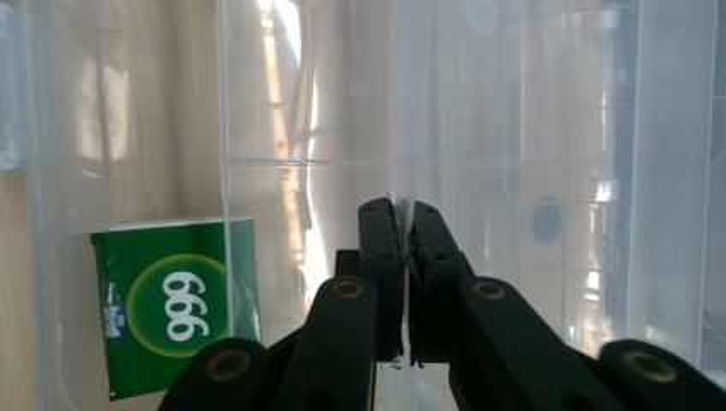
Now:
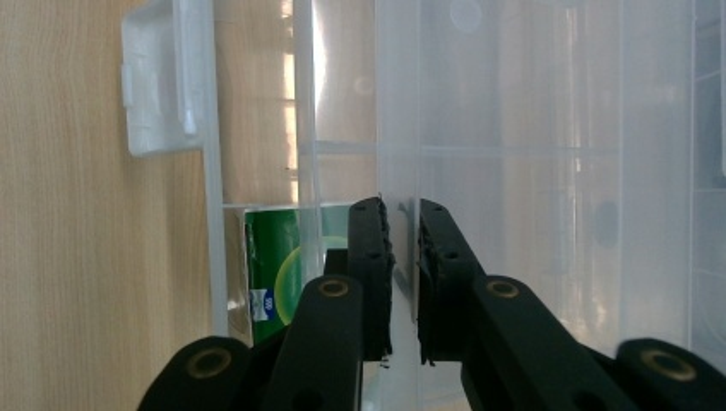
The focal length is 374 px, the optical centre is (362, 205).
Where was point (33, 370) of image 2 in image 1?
out of view
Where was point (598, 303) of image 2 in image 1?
hidden
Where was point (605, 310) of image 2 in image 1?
hidden
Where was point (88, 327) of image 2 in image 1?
out of view
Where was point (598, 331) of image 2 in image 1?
hidden
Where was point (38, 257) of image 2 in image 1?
out of view
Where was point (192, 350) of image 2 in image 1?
on the gripper
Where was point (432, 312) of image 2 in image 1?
on the gripper
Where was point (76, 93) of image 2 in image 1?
out of view
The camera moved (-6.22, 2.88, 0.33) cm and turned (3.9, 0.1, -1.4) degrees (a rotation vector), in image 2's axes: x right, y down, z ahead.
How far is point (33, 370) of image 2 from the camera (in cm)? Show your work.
In image 1: out of view, so can't triangulate
Depth by eye ≈ 20.4 cm
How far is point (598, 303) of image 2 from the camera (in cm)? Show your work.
In image 1: hidden, so can't triangulate
Depth by eye ≈ 22.3 cm
